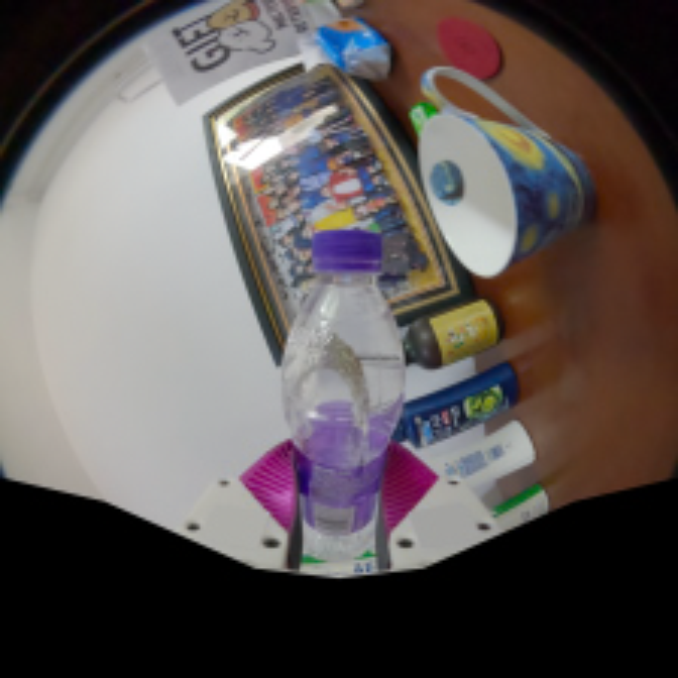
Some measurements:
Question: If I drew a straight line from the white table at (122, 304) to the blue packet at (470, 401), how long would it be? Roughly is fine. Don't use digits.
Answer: eighty centimetres

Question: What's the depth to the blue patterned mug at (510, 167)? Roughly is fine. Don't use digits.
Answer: seven centimetres

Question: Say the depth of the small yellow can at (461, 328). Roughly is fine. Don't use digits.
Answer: thirty-one centimetres

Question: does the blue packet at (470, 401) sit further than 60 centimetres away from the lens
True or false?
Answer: false

